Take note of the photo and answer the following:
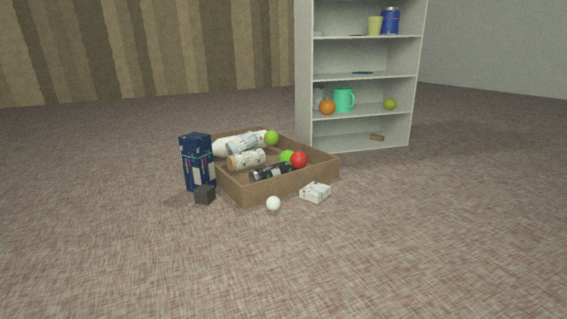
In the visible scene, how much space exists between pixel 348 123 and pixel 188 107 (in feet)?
4.733

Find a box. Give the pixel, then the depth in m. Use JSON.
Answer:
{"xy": [315, 192], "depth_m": 0.922}

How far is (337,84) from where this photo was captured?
1.471 meters

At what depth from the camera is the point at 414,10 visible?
4.090 ft

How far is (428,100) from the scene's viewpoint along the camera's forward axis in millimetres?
2445

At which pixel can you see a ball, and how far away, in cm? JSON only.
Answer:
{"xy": [273, 203], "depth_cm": 85.2}

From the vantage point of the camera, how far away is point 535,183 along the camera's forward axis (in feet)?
3.291

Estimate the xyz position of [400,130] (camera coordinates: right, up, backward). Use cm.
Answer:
(57.7, 14.5, -143.1)

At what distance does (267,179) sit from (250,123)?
3.347 feet

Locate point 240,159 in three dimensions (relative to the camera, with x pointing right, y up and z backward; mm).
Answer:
(-165, 1, -1125)

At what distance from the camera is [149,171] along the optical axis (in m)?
1.179

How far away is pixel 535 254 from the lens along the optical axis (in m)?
0.673

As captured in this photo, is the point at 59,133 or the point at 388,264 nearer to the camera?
the point at 388,264

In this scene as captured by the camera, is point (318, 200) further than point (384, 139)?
No

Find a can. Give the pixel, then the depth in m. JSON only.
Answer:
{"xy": [242, 143], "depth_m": 1.171}

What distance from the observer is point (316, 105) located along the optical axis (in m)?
1.381

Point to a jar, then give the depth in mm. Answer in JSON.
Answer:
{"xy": [390, 21], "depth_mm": 1273}

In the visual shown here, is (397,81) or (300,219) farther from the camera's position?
(397,81)

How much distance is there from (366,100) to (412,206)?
0.798 metres

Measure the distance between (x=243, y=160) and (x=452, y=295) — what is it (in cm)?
78.6

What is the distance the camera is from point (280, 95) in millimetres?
2881
